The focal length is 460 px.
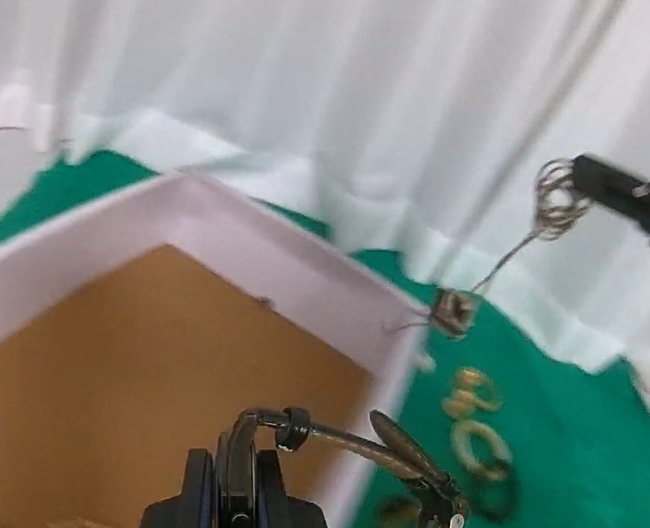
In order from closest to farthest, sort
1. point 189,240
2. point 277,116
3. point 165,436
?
1. point 165,436
2. point 189,240
3. point 277,116

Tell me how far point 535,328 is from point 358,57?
0.535 m

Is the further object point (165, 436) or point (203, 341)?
point (203, 341)

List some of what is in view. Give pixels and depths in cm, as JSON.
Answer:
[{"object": "white cardboard box", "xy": [293, 255], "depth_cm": 48.4}]

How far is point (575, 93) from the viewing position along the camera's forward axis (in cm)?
58.6

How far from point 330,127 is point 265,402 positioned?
40.0 centimetres

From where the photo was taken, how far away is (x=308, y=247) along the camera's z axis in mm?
476

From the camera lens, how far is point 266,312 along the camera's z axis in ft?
1.656

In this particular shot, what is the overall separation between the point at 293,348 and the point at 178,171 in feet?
0.758

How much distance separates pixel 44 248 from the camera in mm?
329

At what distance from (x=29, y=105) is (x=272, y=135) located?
38.8 centimetres

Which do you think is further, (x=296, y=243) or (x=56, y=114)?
(x=56, y=114)

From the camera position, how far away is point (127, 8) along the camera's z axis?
507 mm

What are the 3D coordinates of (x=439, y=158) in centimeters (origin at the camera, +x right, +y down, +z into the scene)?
(17.1, -15.7, 65.1)

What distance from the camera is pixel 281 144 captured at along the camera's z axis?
0.652 meters

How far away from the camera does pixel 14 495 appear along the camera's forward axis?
22.6 centimetres

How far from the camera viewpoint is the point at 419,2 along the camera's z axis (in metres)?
0.531

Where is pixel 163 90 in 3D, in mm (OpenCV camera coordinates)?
(-219, -260, 603)
